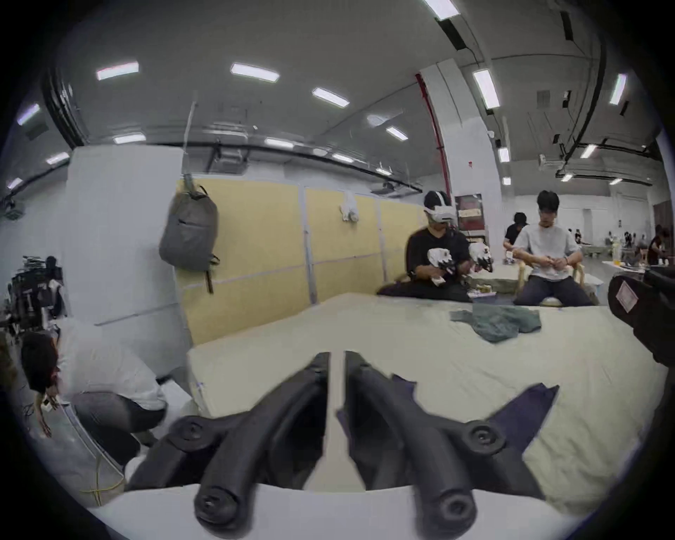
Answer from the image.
Query: closer one? pixel (385, 106) / pixel (276, 195)
Tell me briefly.
Result: From the camera's viewpoint, the closer of pixel (385, 106) and pixel (276, 195) is pixel (276, 195).
Query: Quick one: depth of pixel (384, 103)? Tell me briefly.
Result: Seen from the camera, pixel (384, 103) lies at a depth of 4.66 m.
Query: Please give distance of pixel (384, 103) from pixel (379, 148). Tell me briefly.
Result: The distance from pixel (384, 103) to pixel (379, 148) is 3.10 m.
Query: Pixel (456, 368) and pixel (447, 119): which of them is farther from the lens? Tell me briefly.
Result: Between pixel (456, 368) and pixel (447, 119), the one lying at greater depth is pixel (447, 119).
Query: What is the direct line distance between pixel (395, 232) and pixel (456, 368)? Tell me briefly.
Result: The estimated distance from pixel (456, 368) to pixel (395, 232) is 2.16 m.
Query: Give me the range from the camera to pixel (395, 232). Tell me briefly.
Result: Pixel (395, 232) appears at a camera distance of 2.46 m.
